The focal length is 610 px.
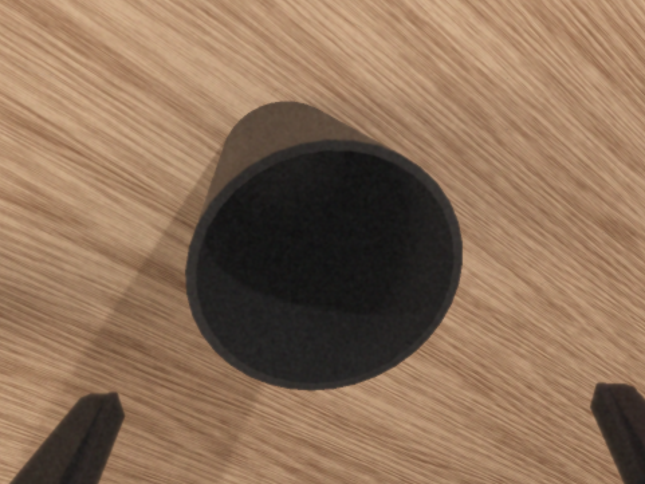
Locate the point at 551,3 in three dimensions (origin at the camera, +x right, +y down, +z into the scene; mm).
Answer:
(102, -106, 272)

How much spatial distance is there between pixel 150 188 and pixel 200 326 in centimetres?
11.2

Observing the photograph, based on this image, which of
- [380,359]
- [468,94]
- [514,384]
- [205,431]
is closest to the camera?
[380,359]

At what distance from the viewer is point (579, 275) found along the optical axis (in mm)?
338

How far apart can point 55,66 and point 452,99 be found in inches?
6.63

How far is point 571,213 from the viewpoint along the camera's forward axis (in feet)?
1.049

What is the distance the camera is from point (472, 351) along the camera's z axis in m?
0.347

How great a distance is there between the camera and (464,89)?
11.09 inches

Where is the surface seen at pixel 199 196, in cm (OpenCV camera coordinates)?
(-5.6, -2.0, 28.2)

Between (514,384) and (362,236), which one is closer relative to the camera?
(362,236)

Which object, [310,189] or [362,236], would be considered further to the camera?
[310,189]

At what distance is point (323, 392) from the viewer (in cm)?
34.0

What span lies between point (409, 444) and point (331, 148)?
25.6 cm

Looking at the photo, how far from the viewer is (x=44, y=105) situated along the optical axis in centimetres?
25.5

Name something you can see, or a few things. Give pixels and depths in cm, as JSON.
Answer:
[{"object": "cup", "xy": [319, 252], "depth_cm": 26.6}]

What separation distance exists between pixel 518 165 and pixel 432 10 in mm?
88

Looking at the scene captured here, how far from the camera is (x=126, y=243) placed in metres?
0.285

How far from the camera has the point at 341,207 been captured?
28.0cm
